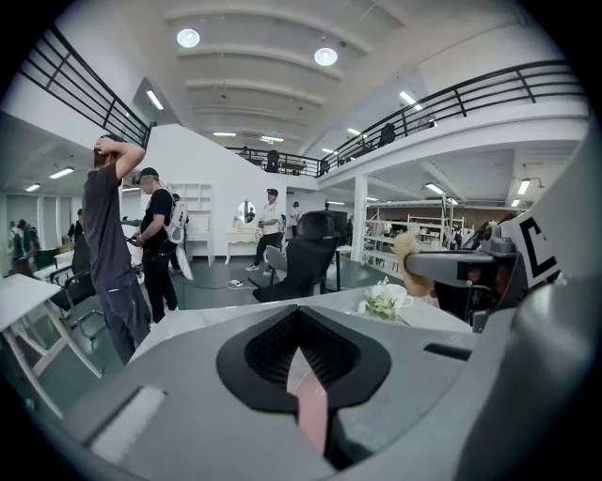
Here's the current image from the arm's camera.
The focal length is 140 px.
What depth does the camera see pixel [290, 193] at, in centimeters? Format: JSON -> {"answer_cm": 509.3}
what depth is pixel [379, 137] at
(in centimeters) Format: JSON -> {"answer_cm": 290.5}
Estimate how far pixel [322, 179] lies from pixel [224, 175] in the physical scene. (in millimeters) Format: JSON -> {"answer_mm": 3273}
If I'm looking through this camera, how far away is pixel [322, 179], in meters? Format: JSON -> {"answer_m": 4.870}
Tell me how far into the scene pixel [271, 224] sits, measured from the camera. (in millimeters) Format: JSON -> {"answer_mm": 2524}
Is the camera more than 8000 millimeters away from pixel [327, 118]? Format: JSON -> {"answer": false}
